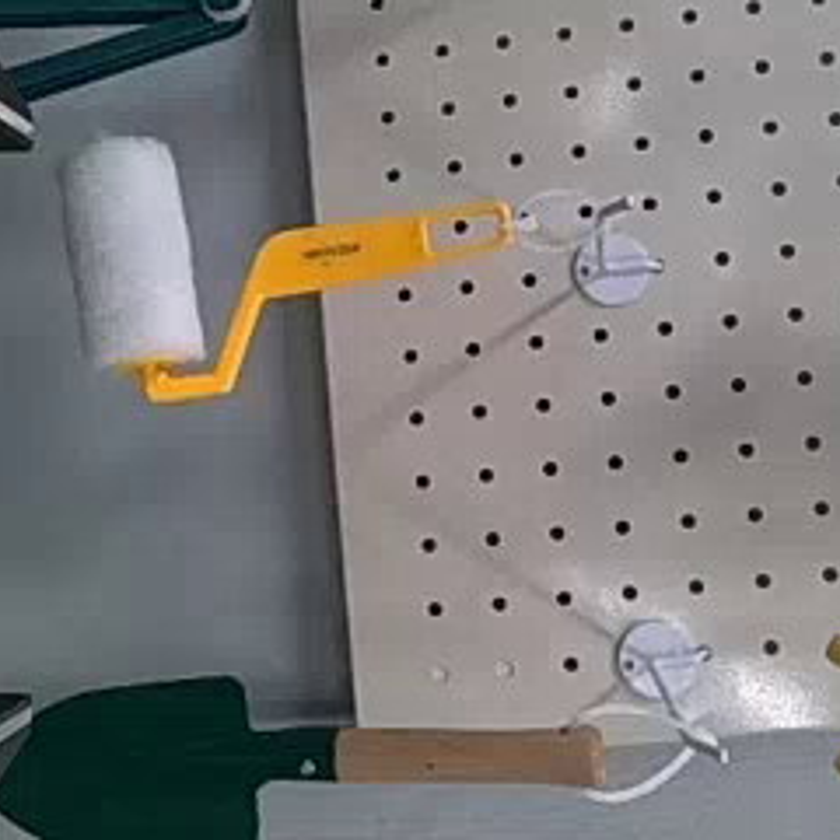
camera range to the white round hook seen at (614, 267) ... 34.4 centimetres.
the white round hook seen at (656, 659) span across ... 3.6 centimetres.
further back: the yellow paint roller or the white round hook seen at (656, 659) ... The white round hook.
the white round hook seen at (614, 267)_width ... 3.5 centimetres.
